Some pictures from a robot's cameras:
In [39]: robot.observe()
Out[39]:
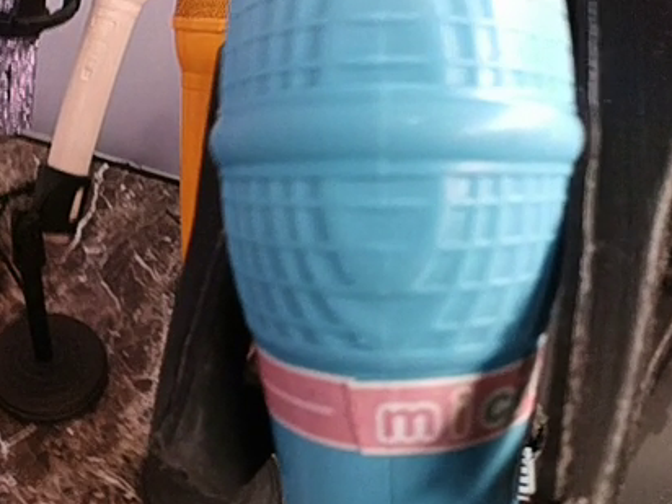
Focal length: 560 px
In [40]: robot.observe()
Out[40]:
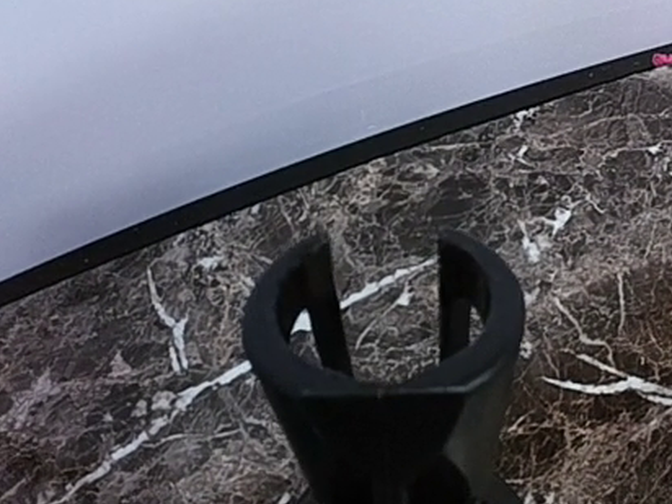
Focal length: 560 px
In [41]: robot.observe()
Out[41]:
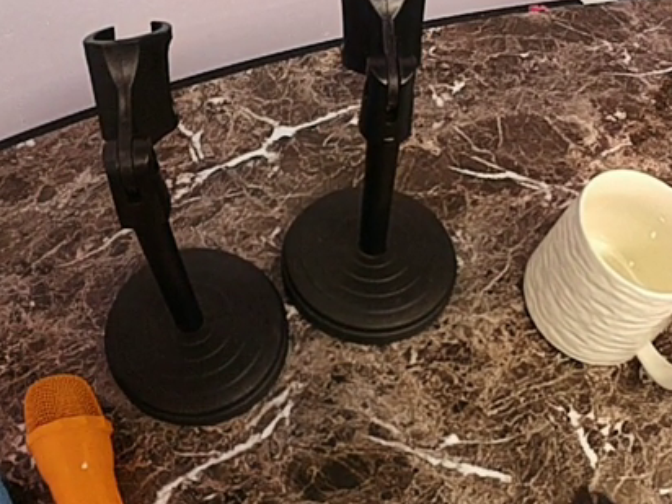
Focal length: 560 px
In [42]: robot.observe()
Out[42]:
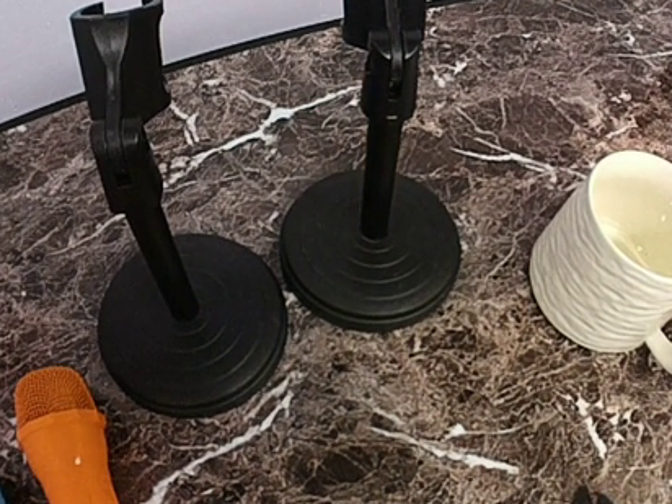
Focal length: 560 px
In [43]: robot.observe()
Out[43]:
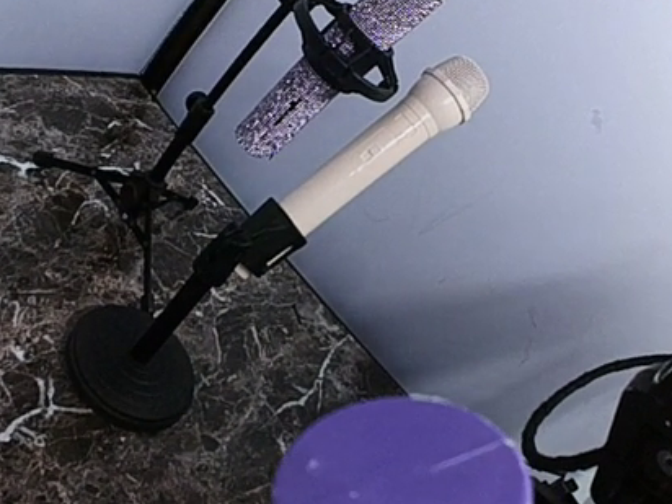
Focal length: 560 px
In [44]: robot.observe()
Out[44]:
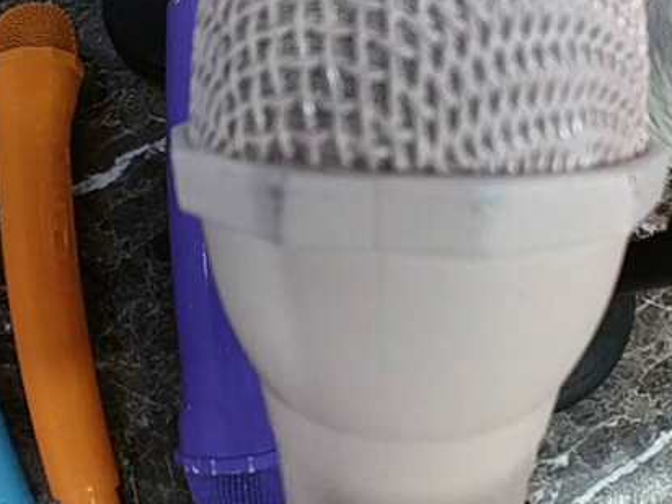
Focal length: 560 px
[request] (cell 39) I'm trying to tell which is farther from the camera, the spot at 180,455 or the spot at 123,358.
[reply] spot at 123,358
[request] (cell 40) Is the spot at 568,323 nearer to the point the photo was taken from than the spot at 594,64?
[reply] yep
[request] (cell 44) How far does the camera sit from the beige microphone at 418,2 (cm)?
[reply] 4.2
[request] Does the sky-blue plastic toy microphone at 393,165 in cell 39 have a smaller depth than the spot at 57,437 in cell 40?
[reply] yep
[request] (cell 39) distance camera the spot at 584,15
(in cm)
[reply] 6.3
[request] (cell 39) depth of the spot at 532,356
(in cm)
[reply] 6.0
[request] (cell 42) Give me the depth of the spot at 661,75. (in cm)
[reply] 47.0
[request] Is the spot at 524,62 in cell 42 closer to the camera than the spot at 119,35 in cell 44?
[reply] nope
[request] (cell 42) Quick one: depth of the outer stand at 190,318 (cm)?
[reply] 29.7
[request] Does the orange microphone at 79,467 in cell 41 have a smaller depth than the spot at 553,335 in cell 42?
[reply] yep
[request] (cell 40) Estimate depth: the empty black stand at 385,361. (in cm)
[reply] 27.9
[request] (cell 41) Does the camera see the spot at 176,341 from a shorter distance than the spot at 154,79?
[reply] nope
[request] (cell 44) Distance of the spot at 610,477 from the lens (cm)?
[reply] 23.6
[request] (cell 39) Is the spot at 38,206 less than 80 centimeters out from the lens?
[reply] yep
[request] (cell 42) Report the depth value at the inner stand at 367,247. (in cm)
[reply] 32.8
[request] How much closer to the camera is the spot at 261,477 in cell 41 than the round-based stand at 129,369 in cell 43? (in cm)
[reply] 12.2
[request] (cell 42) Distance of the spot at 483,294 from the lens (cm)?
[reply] 33.7
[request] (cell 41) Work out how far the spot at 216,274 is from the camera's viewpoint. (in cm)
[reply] 33.6
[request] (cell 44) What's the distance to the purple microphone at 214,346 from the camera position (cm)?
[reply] 19.6
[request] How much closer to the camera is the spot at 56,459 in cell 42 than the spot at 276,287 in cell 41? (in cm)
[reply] 11.6
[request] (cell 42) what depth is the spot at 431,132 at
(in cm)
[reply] 40.7
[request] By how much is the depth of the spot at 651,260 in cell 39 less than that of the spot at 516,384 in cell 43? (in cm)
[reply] 64.8
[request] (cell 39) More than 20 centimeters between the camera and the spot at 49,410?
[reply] yep
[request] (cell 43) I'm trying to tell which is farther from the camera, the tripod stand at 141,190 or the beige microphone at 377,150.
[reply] tripod stand
